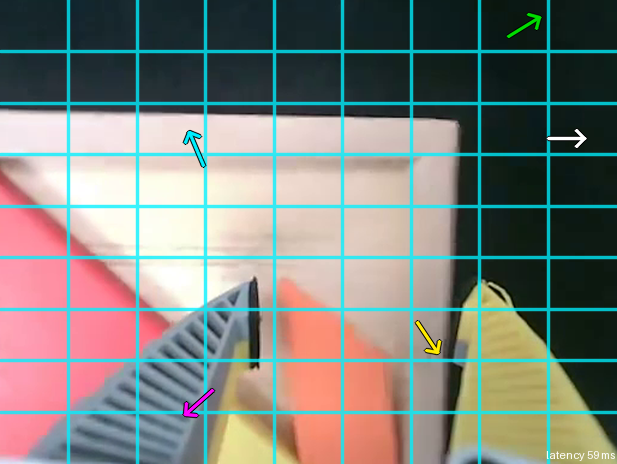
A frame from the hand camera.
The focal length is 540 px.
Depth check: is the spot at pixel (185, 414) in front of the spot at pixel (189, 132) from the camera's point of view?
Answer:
Yes.
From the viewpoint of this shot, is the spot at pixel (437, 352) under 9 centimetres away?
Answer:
No.
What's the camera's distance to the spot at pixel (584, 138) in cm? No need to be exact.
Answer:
Approx. 15 centimetres.
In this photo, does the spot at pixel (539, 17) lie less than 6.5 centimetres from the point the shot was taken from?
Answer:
No.
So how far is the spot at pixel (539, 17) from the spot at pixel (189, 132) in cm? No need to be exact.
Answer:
Approx. 9 centimetres.
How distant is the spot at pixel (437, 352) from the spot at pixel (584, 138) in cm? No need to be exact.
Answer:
Approx. 7 centimetres.
